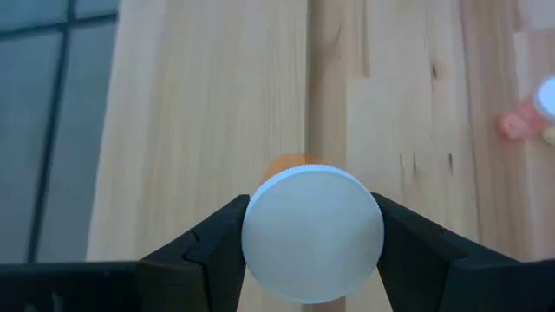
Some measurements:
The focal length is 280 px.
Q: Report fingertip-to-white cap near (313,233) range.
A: 1.0 inches.
